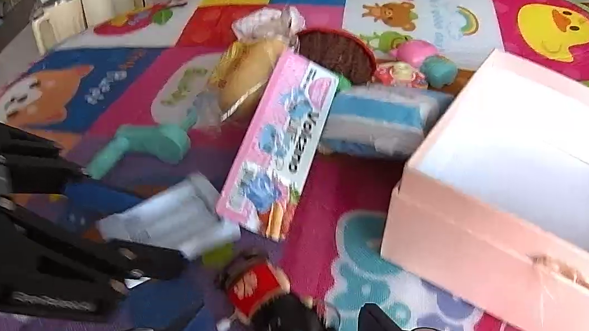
Point to the small doll. -> 271,305
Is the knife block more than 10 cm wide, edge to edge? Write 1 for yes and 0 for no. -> No knife block visible.
At which pixel can you see a teal toy, and how far away, in centimetres? -> 149,144, 29.3 cm
Any pink packet in view? Write 1 for yes and 0 for no. -> 1
What's the camera's distance to the open pink box at 554,216 (centimetres)? Just the number. -> 25.0
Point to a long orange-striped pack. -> Not visible.
